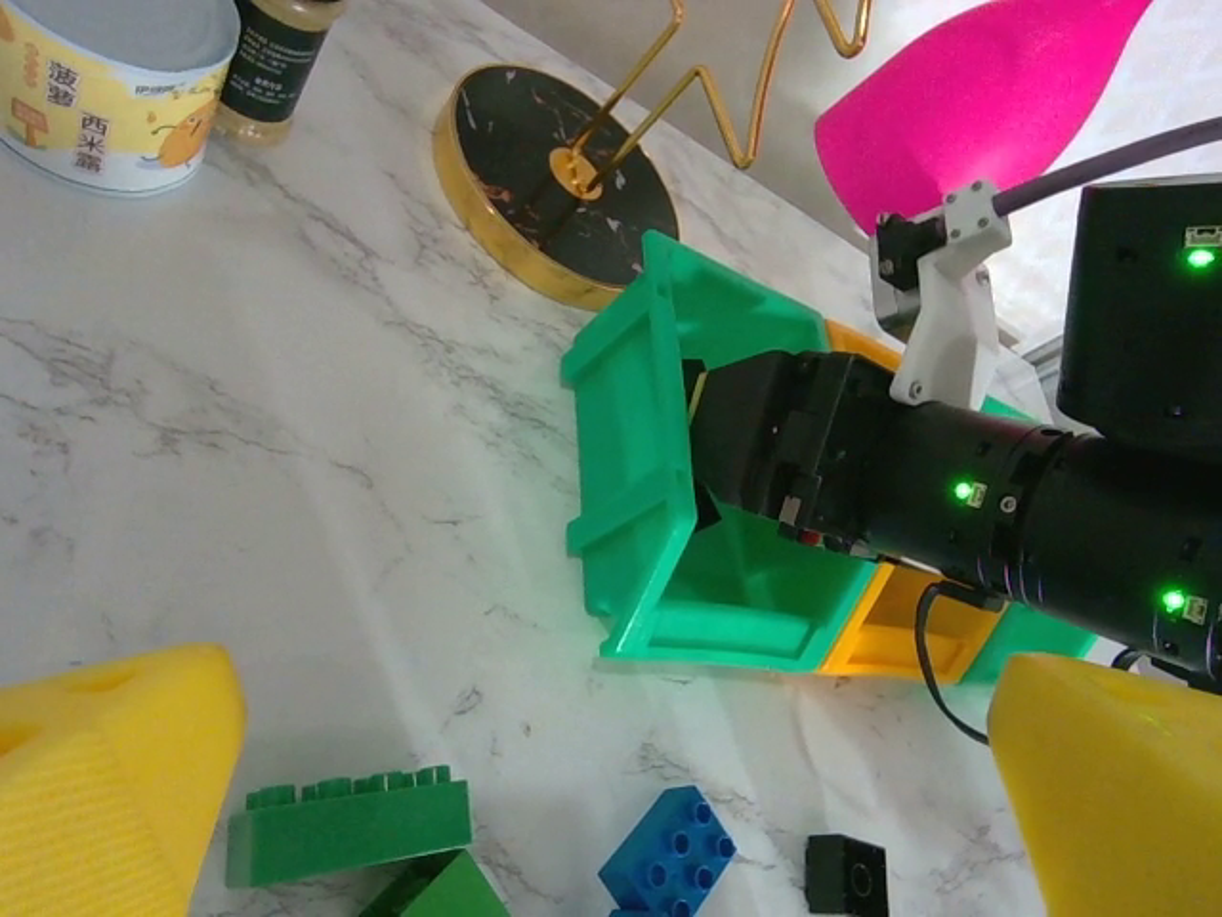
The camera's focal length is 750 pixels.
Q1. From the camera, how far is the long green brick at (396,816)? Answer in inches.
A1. 8.6

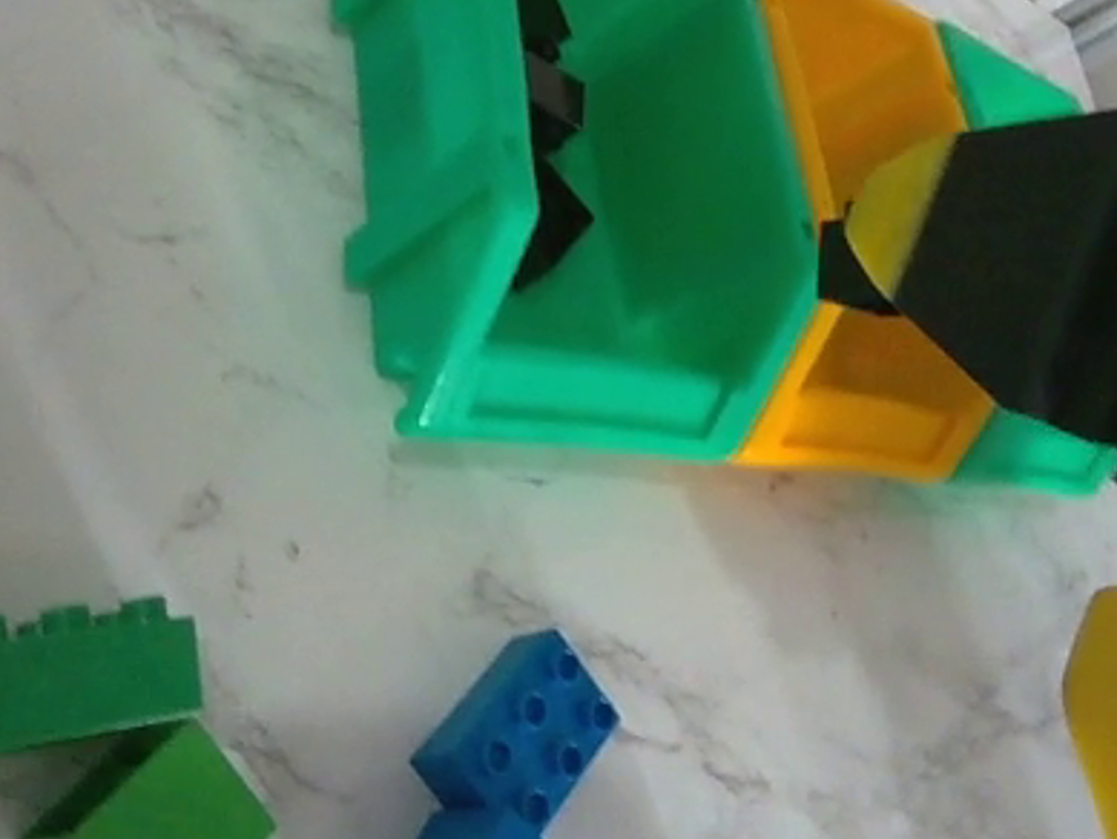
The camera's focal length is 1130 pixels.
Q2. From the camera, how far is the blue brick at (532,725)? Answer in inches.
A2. 10.9

